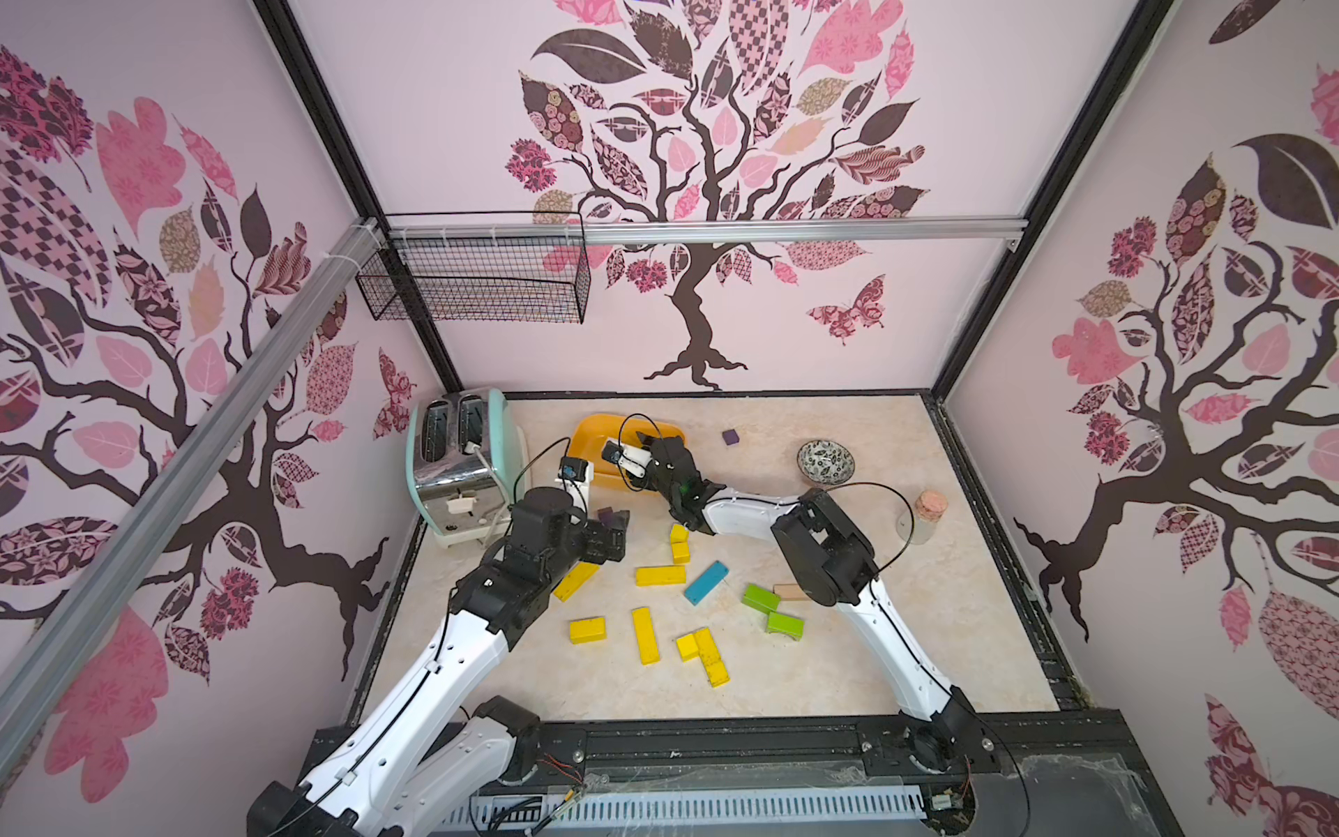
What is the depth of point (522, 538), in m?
0.57
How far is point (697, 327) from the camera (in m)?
1.15
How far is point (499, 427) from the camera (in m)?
0.93
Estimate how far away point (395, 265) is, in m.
0.94
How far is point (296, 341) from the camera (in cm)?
70.3
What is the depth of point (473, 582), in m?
0.54
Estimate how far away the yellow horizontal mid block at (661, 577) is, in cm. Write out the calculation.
Physical size ≈ 9.6 cm
Endpoints: (635, 577), (687, 577)
Size in pixels = 687 - 635 = 52 px
Focal length ≈ 510 px
Distance = focal length * physical size / size in pixels = 510 * 9.6 / 52 = 94.2 cm
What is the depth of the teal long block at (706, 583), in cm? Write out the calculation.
Physical size ≈ 9.3 cm
Endpoints: (687, 601), (724, 565)
Size in pixels = sqrt((724 - 687)^2 + (601 - 565)^2) = 52 px
Distance = focal length * physical size / size in pixels = 510 * 9.3 / 52 = 91.2 cm
